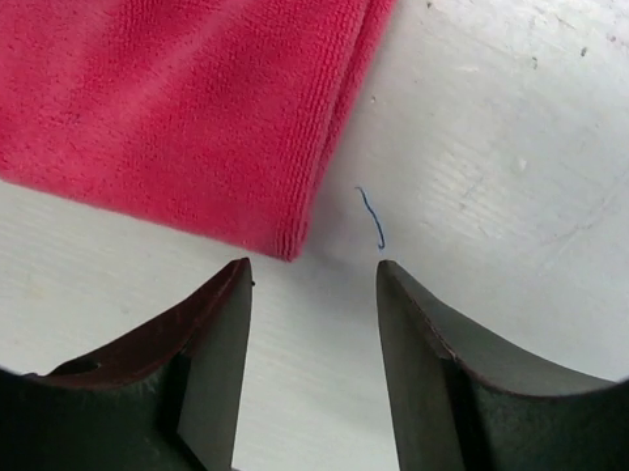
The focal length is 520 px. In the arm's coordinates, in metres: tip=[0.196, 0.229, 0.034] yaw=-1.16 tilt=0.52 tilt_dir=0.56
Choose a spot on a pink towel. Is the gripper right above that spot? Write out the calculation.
Pink towel: pixel (143, 52)
Spot straight below the gripper: (320, 235)
Gap right in the image: about -0.049 m
Gap up in the image: about 0.061 m
Image right, in the arm's axes = (cos(yaw), sin(yaw)) = (cos(-1.16), sin(-1.16)) = (0.399, -0.917)
Image up, in the arm's axes = (-sin(yaw), cos(yaw)) = (0.917, 0.399)
Move = gap right * image right + gap up * image up = -0.049 * (0.399, -0.917) + 0.061 * (0.917, 0.399) = (0.036, 0.069) m
New position = tip + move = (0.196, 0.229) + (0.036, 0.069) = (0.232, 0.298) m
Length of the move = sqrt(0.036^2 + 0.069^2) = 0.078 m
Lined up (within 0.02 m)? 0.078 >= 0.02, so no
